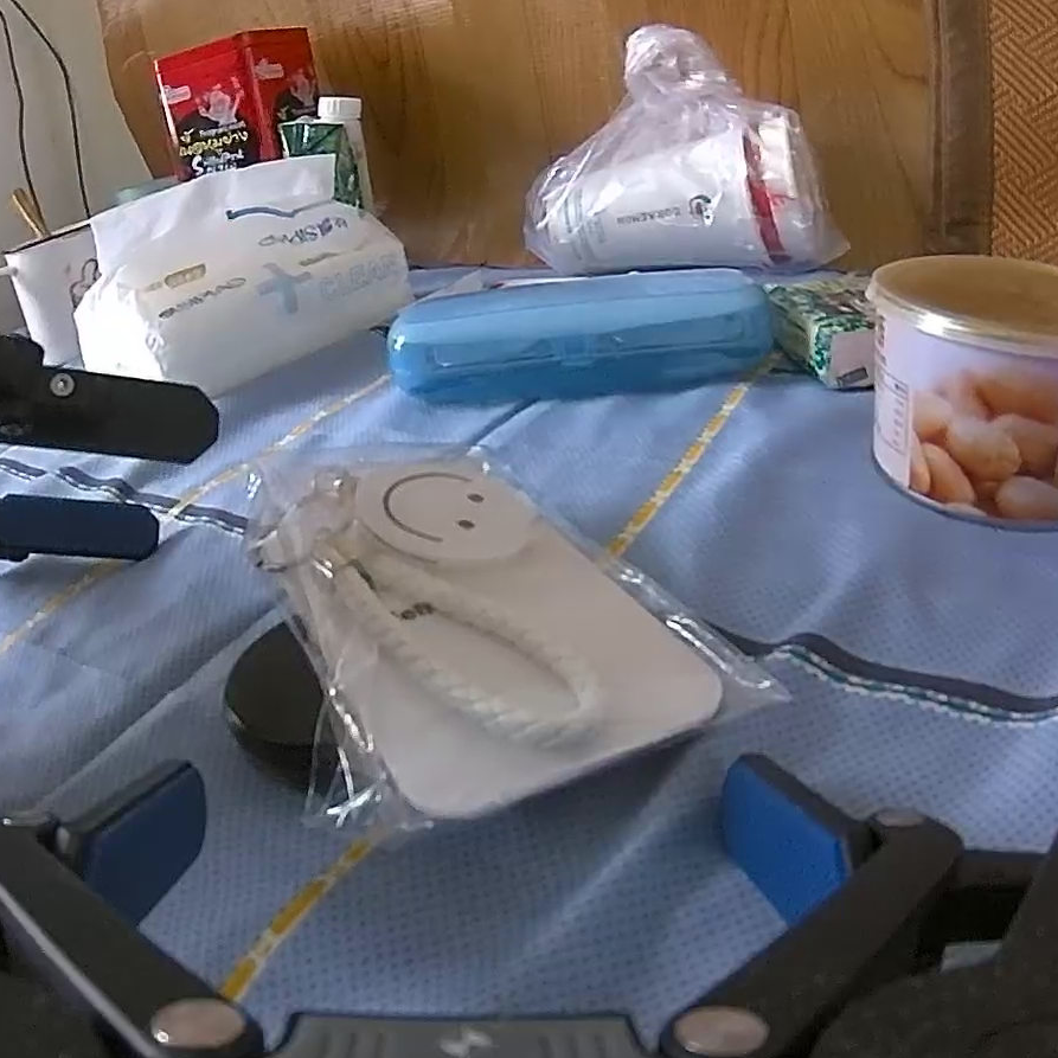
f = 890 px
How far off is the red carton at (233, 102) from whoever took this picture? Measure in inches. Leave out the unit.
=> 18.6
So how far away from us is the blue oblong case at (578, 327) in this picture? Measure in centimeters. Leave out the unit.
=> 27.4
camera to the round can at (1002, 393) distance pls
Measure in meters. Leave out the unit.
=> 0.161
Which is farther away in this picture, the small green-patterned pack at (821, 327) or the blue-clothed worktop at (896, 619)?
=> small green-patterned pack
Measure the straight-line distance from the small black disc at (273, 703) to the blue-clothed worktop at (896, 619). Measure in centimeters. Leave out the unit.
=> 12.1
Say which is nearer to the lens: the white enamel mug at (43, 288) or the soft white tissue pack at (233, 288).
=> soft white tissue pack
